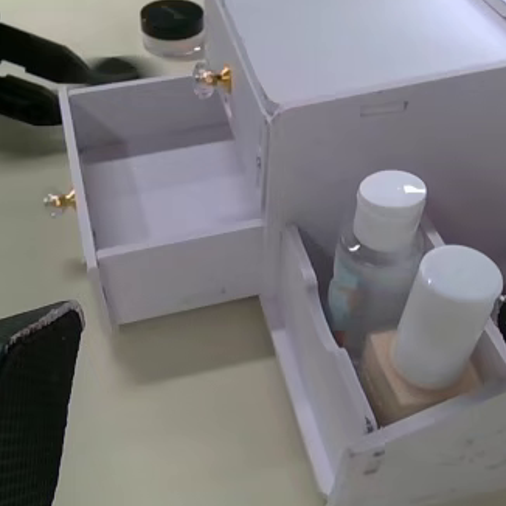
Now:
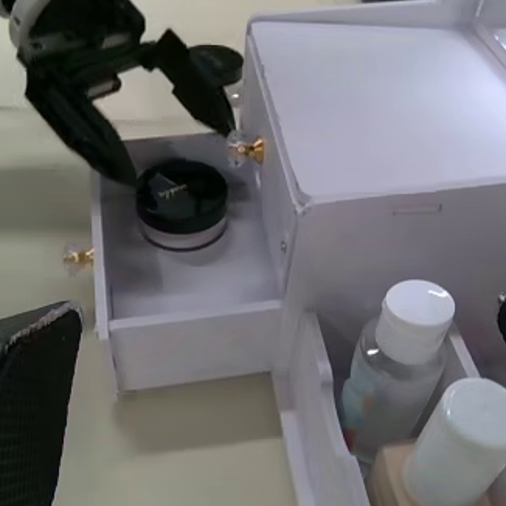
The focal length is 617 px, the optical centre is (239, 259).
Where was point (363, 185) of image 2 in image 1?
[329, 89]
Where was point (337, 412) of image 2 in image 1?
[324, 312]
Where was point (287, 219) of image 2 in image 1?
[259, 134]
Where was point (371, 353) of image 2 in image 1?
[352, 249]
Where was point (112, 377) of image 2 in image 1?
[104, 309]
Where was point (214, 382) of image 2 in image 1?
[205, 312]
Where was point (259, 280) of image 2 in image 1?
[240, 212]
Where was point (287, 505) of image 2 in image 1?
[286, 415]
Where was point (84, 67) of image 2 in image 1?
moved
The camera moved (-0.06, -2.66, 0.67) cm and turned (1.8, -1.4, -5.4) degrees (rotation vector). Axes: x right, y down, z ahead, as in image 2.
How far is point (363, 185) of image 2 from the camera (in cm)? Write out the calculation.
Match in image 1: (329, 89)
Lens distortion: small
Without the rotation = (329, 89) rotated by (-1.8, 1.4, 5.4) degrees = (358, 119)
Shift in y = 119 − 185 = -66 px
Pixels from centre = 119 − 259 = -140 px
Depth = (focal length × move down − pixels from centre × move ahead) / shift = (617 × (-2.66) − (-140) × 0.67) / (-66) = (-1641.22 − (-93.8)) / (-66) = -1547.42 / (-66) = 23.4 cm
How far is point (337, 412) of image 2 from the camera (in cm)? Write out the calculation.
Match in image 1: (324, 312)
Lens distortion: small
Without the rotation = (324, 312) rotated by (-1.8, 1.4, 5.4) degrees = (333, 340)
Shift in y = 340 − 412 = -72 px
Pixels from centre = 340 − 259 = 81 px
Depth = (focal length × move down − pixels from centre × move ahead) / shift = (617 × (-2.66) − 81 × 0.67) / (-72) = (-1641.22 − 54.27) / (-72) = -1695.49 / (-72) = 23.5 cm
